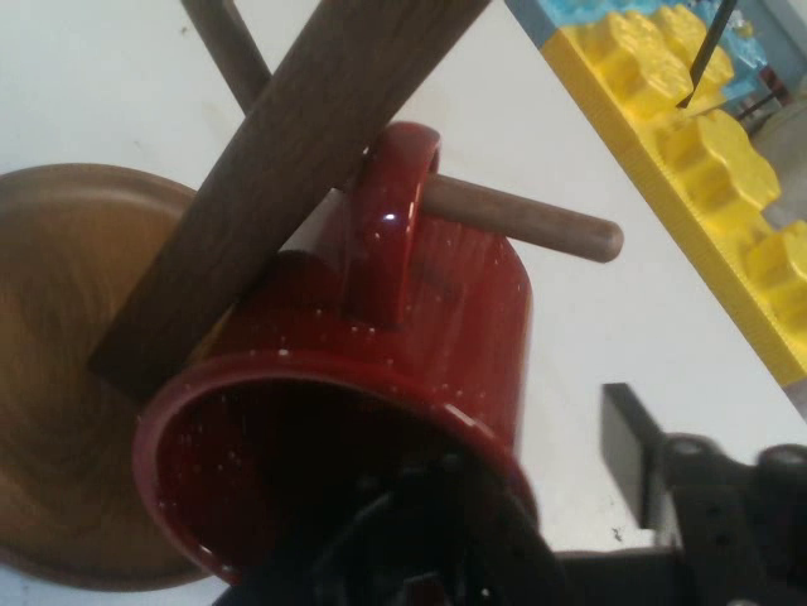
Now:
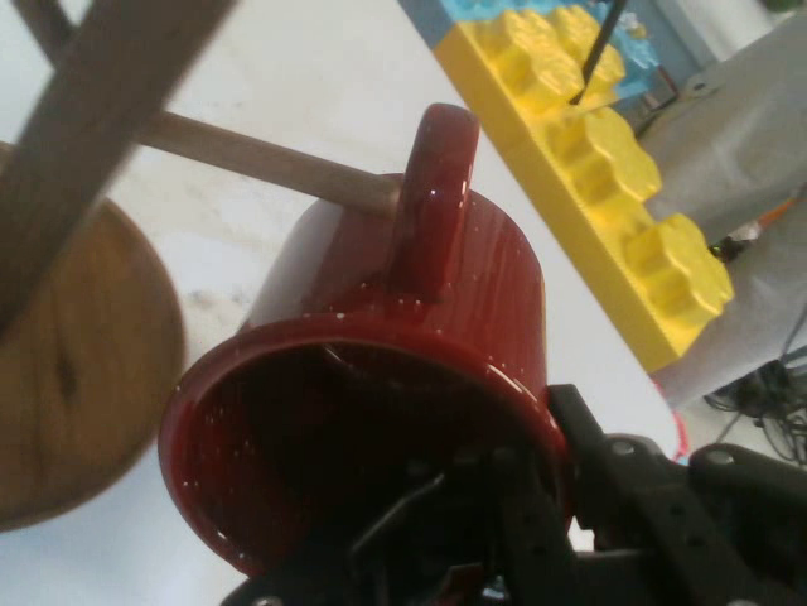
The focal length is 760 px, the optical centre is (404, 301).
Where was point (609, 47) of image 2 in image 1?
[717, 47]
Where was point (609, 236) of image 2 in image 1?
[727, 246]
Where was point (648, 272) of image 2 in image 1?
[770, 284]
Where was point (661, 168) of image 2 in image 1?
[778, 172]
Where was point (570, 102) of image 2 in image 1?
[678, 106]
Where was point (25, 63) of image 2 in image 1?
[167, 88]
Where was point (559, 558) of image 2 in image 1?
on the gripper
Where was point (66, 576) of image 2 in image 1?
out of view
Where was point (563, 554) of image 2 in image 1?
on the gripper
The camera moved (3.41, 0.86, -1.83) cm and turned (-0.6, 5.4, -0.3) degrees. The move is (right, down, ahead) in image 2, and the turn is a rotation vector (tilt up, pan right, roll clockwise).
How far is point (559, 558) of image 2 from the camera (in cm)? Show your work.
Match in image 1: it moves with the camera, so can't triangulate
Depth: about 10.2 cm
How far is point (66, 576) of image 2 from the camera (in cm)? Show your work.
Match in image 1: out of view, so can't triangulate
Depth: about 25.9 cm
